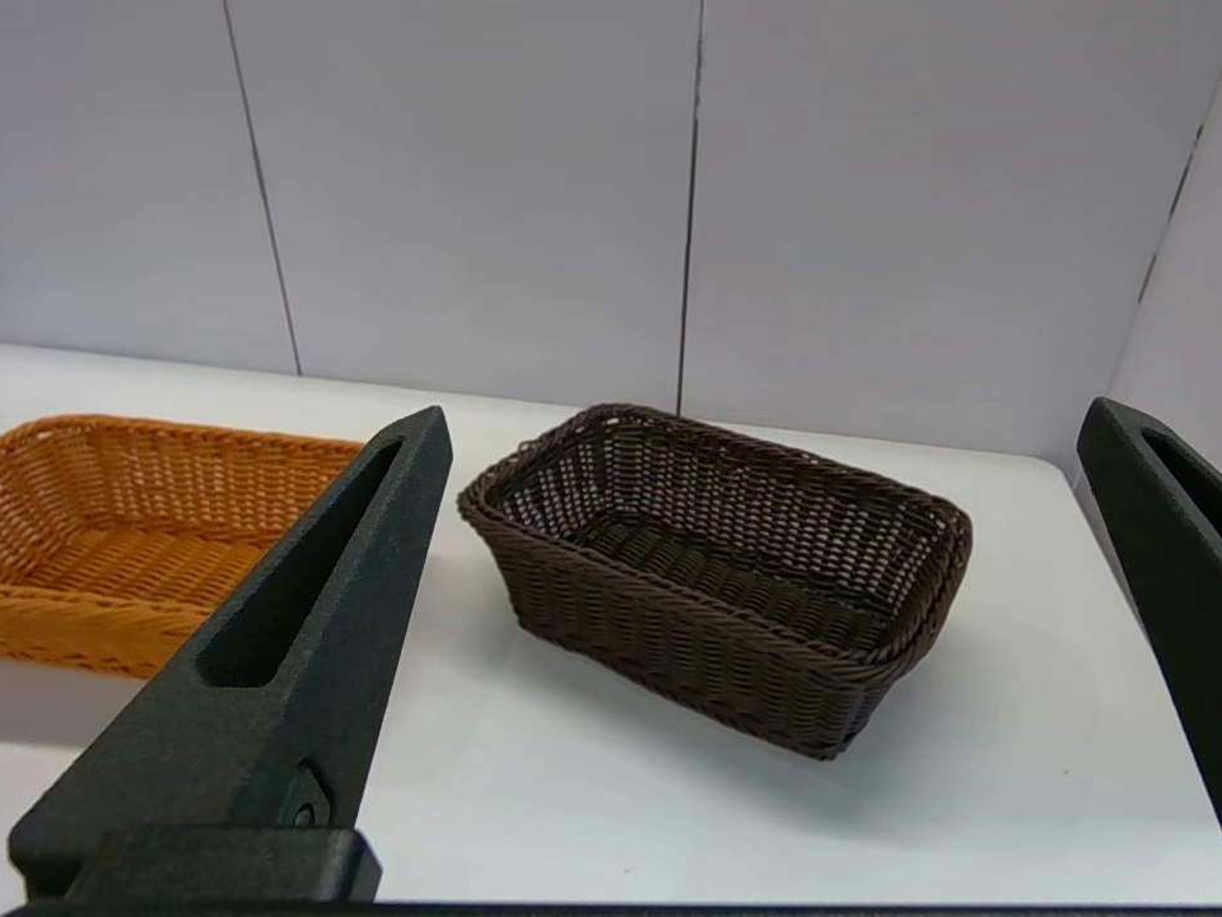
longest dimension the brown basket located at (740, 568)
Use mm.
~287 mm
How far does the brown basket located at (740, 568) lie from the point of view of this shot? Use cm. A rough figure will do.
~59 cm
